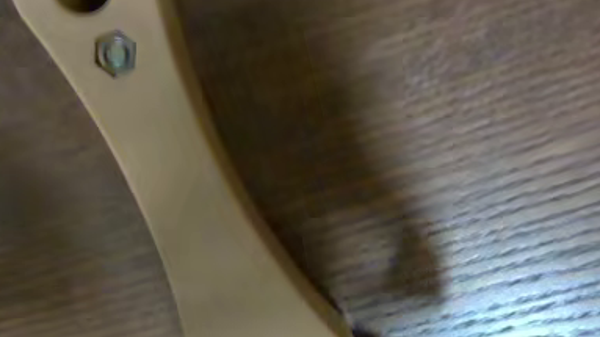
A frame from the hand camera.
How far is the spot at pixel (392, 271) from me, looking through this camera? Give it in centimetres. 11.3 centimetres
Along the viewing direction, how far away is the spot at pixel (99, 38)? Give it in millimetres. 89 millimetres
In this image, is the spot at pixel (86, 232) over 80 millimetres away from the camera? yes
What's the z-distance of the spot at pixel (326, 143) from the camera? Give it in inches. 4.3 inches
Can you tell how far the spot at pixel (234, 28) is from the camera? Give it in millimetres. 106 millimetres
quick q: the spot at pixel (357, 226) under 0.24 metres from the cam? yes
